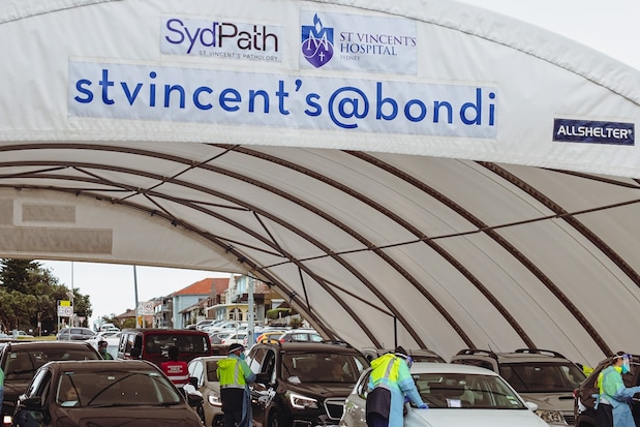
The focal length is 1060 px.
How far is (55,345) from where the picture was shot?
705 inches

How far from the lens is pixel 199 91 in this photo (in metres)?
11.1

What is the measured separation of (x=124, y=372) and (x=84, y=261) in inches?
590

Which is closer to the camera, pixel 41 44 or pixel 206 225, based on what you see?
pixel 41 44

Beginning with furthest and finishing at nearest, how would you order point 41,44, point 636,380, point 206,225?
point 206,225, point 636,380, point 41,44

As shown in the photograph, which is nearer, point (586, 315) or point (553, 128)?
point (553, 128)

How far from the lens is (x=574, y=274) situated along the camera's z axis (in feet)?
61.2

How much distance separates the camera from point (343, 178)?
19179 millimetres

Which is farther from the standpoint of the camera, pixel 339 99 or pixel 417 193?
pixel 417 193

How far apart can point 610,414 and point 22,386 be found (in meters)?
8.90

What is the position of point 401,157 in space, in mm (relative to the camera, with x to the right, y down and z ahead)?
(1290, -883, 16890)

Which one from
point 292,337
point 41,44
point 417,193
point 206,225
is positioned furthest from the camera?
point 292,337

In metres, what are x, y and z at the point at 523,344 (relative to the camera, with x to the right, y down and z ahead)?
(4.12, 2.66, 21.65)

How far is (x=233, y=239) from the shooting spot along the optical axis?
27.4 metres

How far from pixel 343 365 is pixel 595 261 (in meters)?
4.55

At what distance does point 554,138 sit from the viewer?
1209 cm

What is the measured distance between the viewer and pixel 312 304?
28537 millimetres

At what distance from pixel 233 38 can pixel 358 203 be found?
31.7ft

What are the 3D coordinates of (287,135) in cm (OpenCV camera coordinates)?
(-34, -82, 1128)

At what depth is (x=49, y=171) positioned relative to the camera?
2302 cm

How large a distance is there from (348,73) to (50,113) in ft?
10.5

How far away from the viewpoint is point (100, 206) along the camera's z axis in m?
26.9

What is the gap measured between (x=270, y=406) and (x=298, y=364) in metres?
0.90
